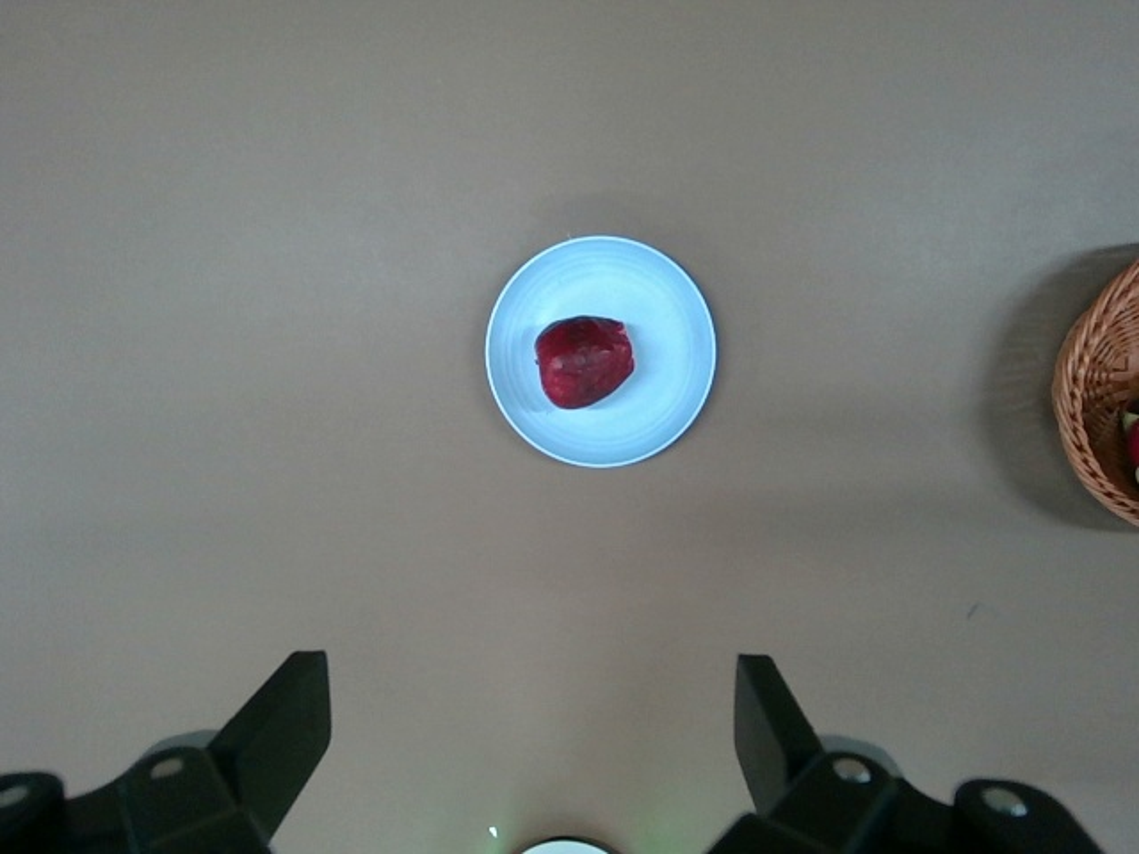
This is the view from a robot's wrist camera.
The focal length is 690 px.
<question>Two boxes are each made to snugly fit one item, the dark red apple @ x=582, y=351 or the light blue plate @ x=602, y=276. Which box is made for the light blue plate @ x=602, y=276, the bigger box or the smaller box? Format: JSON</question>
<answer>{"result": "the bigger box"}</answer>
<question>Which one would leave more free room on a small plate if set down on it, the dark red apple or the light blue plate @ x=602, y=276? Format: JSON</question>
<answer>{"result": "the dark red apple"}</answer>
